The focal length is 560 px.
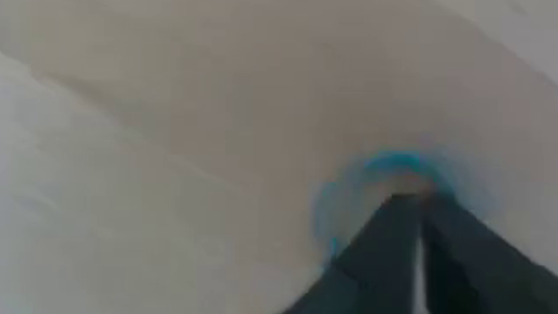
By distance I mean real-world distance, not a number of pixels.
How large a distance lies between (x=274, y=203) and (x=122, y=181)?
25mm

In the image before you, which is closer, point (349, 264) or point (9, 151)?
point (349, 264)

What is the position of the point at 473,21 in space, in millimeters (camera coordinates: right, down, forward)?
(33, -23, 90)

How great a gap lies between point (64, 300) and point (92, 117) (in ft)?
0.108

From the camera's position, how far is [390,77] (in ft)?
0.306

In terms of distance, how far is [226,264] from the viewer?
102 millimetres

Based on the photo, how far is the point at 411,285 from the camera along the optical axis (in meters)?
0.069

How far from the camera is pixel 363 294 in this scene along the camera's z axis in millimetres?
66

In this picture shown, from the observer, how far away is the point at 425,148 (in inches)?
3.77

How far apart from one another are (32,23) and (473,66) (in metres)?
0.071

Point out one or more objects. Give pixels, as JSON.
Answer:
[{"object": "blue rubber band", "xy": [387, 169]}]

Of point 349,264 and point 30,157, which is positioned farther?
point 30,157

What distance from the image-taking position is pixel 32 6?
93mm

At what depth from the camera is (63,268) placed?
10.3 cm

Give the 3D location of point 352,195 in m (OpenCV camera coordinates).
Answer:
(0.013, 0.007, 0.098)

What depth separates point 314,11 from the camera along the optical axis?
3.59 inches

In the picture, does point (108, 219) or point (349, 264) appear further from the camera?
point (108, 219)

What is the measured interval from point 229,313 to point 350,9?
57 mm
